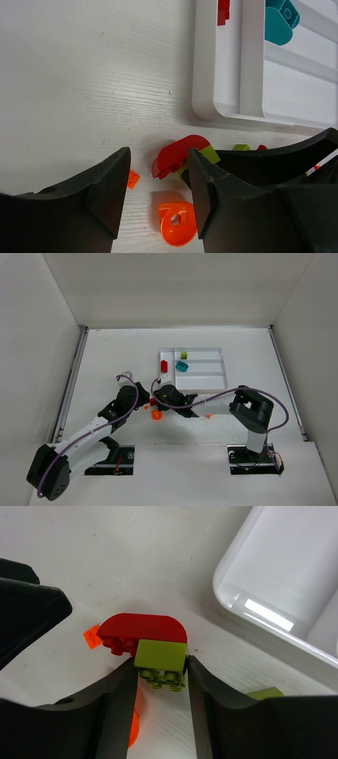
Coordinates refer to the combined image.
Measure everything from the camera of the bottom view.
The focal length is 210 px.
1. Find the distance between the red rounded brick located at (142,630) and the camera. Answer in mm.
139 mm
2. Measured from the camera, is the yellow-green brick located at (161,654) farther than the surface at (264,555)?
nope
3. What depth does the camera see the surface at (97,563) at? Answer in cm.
18.4 cm
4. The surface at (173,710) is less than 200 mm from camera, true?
yep
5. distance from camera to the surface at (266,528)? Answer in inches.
6.1 in
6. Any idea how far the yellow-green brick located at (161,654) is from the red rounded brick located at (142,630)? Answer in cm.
2.1 cm
